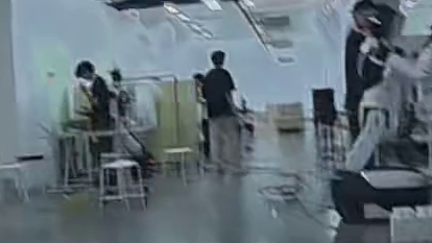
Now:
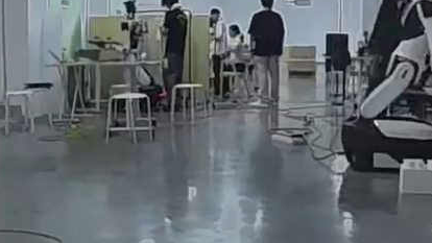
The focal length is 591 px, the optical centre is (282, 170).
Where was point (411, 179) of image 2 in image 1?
[402, 228]
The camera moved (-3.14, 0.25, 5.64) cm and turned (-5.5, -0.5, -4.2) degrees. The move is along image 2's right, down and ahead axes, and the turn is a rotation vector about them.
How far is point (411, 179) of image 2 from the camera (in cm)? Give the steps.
Match in image 1: (402, 228)
Lens distortion: small
Corrected for the turn = (402, 228) rotated by (5.5, 0.5, 4.2) degrees = (404, 180)
Shift in x = 404 − 411 = -7 px, too small to triangulate
Depth ≈ 358.2 cm
